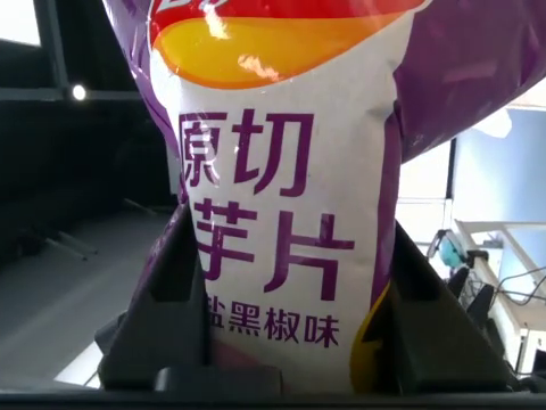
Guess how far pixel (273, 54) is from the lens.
2.8 inches from the camera.

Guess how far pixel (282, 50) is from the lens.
2.8 inches from the camera.

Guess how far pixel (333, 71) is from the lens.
2.8 inches from the camera.

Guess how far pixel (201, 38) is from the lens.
2.9 inches from the camera.

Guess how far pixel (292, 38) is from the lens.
2.7 inches from the camera.

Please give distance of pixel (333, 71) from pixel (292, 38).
About 0.4 inches, straight-line.

